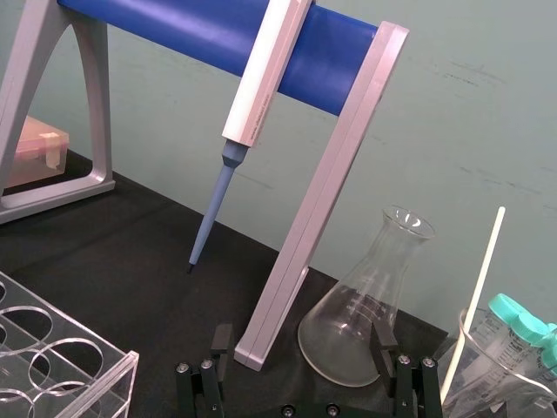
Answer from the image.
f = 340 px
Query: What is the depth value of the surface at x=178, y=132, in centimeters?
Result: About 75.3cm from the camera.
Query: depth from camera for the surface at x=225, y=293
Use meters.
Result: The camera is 0.350m from the surface at x=225, y=293.
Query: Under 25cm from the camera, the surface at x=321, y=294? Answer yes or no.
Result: no
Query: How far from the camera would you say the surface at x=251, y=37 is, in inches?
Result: The depth is 10.1in.
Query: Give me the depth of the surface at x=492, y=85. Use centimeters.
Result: Somewhere near 53.0cm.
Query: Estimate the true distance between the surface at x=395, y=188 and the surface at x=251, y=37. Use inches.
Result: Roughly 17.5in.
